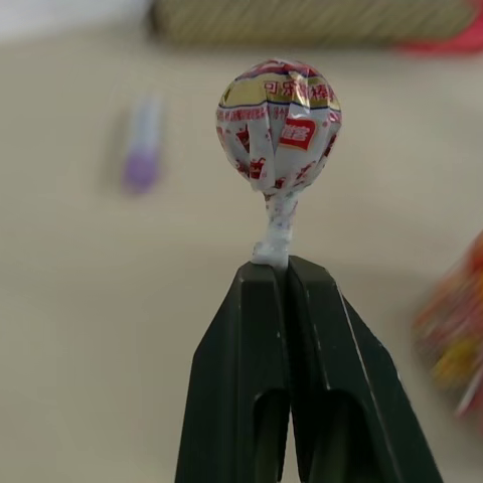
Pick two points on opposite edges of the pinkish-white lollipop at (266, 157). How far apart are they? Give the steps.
Actual span: about 2.5 cm
Endpoints: (220, 140), (316, 177)
Apparent span = sqrt((316 - 220)^2 + (177 - 140)^2) = 103 px
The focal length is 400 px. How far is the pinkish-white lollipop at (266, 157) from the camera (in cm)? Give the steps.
Depth = focal length * actual span / apparent span = 400 * 2.5 / 103 = 9.7 cm
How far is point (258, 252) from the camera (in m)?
0.095
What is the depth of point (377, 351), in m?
0.064
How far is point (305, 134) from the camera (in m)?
0.091
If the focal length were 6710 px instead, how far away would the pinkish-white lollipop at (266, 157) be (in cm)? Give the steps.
Depth = focal length * actual span / apparent span = 6710 * 2.5 / 103 = 162.9 cm
